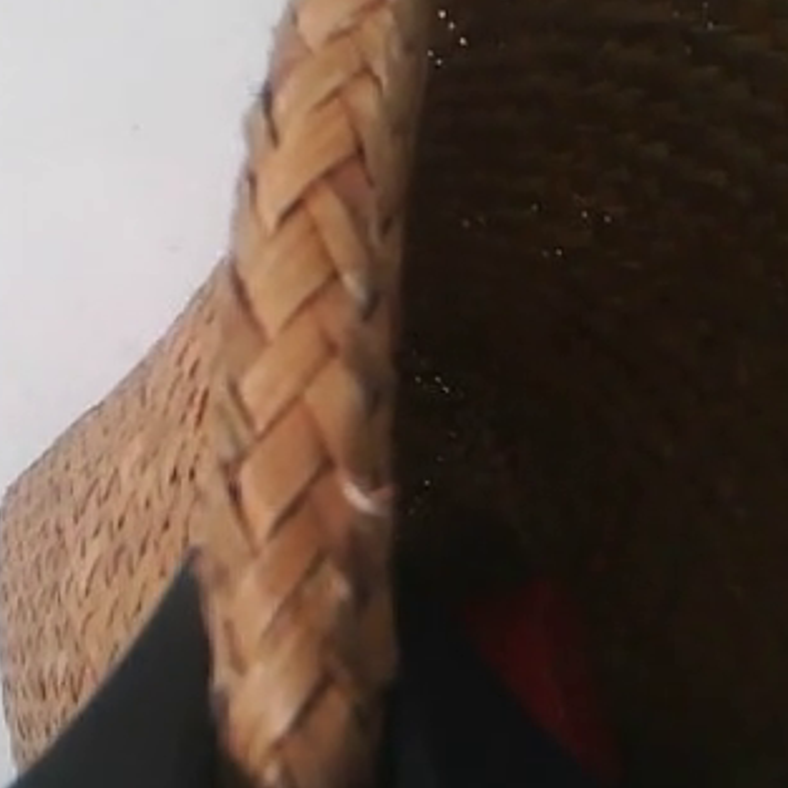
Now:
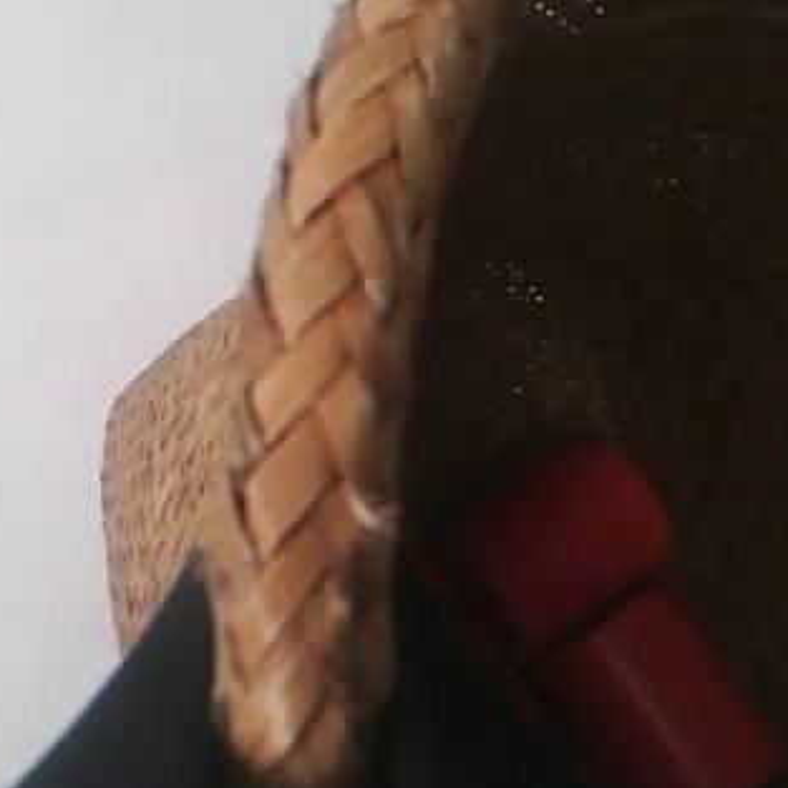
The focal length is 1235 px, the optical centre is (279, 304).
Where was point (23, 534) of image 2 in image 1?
out of view
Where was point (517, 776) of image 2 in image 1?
on the gripper
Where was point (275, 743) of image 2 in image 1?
moved
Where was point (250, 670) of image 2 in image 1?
moved
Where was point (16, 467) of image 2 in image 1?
out of view
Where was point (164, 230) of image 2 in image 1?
[99, 167]
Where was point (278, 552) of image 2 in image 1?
moved
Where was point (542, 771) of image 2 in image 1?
on the gripper
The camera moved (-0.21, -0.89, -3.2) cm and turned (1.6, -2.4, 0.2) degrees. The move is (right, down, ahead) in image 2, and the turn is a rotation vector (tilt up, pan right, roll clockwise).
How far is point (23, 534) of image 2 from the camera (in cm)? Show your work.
Match in image 1: out of view, so can't triangulate
Depth ≈ 43.1 cm
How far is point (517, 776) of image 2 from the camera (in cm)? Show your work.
Match in image 1: it moves with the camera, so can't triangulate
Depth ≈ 7.7 cm
